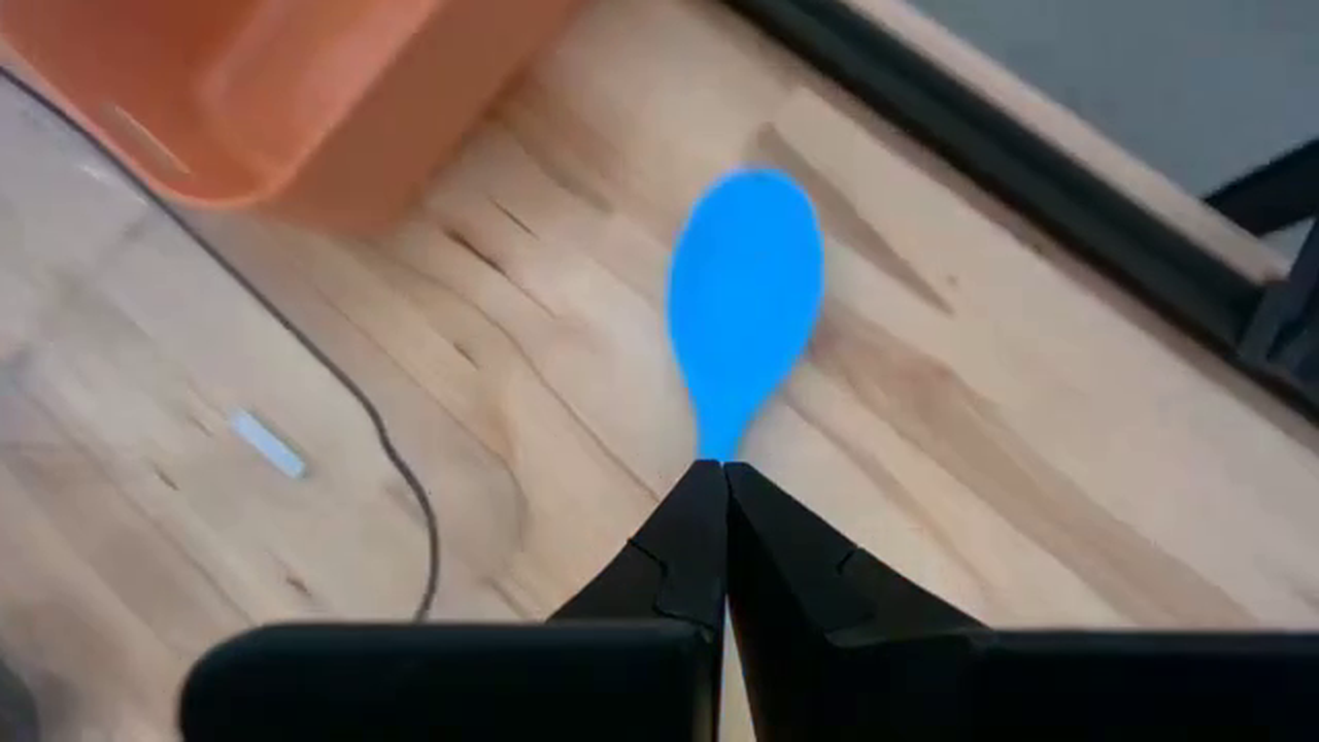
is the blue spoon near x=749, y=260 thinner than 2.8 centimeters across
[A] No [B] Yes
[A] No
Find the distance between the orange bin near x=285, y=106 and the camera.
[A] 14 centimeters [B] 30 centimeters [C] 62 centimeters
[B] 30 centimeters
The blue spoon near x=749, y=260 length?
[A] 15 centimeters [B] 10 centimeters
[B] 10 centimeters
